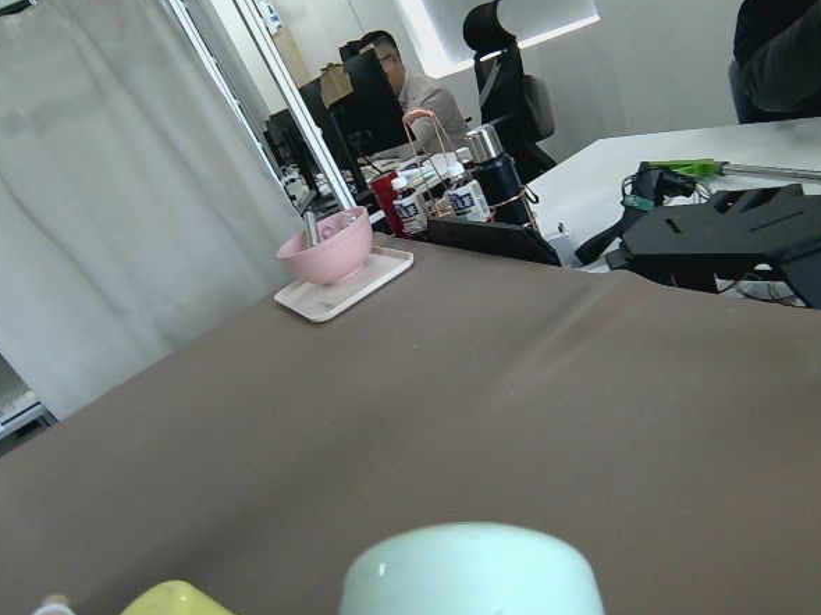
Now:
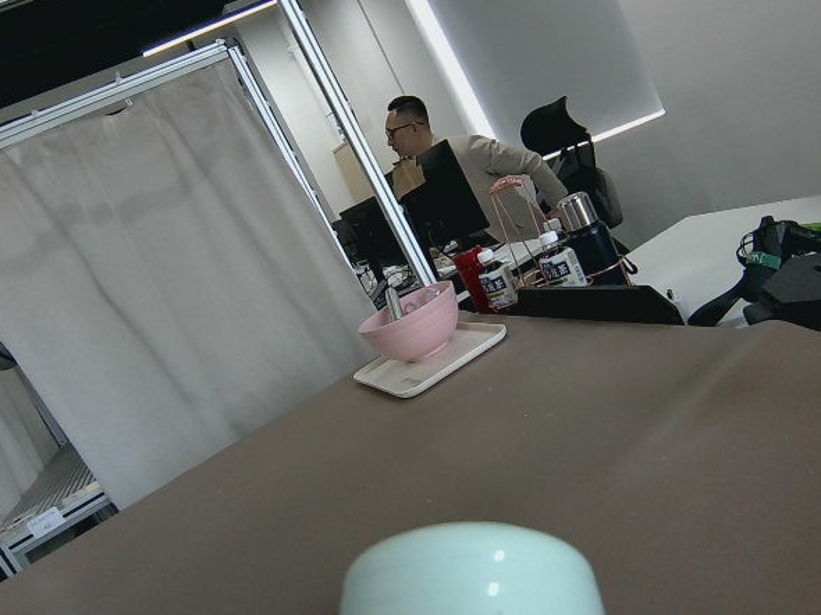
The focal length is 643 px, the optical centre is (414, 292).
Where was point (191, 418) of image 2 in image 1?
[121, 329]
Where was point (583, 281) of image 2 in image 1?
[486, 212]
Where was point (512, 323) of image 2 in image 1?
[420, 251]
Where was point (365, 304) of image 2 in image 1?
[291, 217]
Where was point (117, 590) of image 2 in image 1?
[53, 499]
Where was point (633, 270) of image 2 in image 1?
[535, 200]
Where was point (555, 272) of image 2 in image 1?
[461, 203]
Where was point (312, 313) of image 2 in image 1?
[239, 226]
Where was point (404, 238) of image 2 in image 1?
[321, 158]
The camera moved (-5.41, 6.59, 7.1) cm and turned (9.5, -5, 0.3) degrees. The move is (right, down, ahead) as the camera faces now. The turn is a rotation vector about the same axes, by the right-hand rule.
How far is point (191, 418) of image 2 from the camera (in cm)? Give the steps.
Match in image 1: (121, 329)
Lens distortion: small
Corrected for the turn = (121, 329) rotated by (-9.5, 5, -0.3) degrees = (181, 436)
Shift in y = 436 − 418 = 18 px
Pixels from centre = 436 − 292 = 144 px
Depth = (focal length × move down − pixels from centre × move ahead) / shift = (643 × 6.59 − 144 × 7.1) / 18 = (4237.37 − 1022.4) / 18 = 3214.97 / 18 = 178.6 cm
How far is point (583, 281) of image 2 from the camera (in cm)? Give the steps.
Match in image 1: (486, 212)
Lens distortion: small
Corrected for the turn = (486, 212) rotated by (-9.5, 5, -0.3) degrees = (543, 318)
Shift in x = 543 − 583 = -40 px
Pixels from centre = 543 − 414 = 129 px
Depth = (focal length × move right − pixels from centre × move ahead) / shift = (643 × (-5.41) − 129 × 7.1) / (-40) = (-3478.63 − 915.9) / (-40) = -4394.53 / (-40) = 109.9 cm
